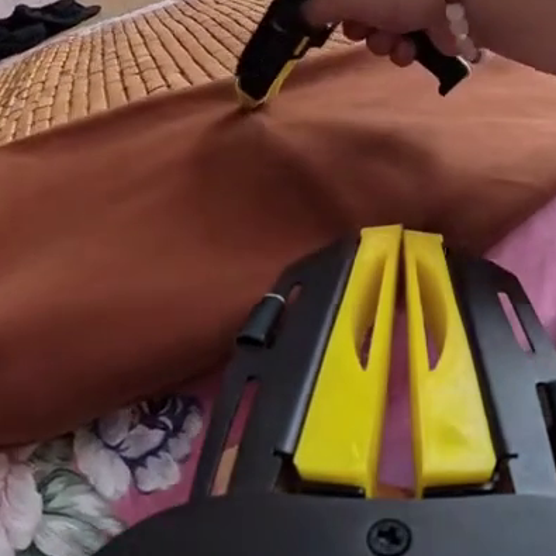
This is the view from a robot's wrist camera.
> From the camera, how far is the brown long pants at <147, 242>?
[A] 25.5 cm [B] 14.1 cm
A
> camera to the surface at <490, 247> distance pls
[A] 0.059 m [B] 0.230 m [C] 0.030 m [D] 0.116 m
B
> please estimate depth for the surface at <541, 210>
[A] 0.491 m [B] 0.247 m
B
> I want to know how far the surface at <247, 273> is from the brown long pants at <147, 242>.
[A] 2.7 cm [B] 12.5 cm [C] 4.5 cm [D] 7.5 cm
D
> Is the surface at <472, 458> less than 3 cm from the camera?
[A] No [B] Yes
A
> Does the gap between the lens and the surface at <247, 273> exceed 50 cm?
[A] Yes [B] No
B
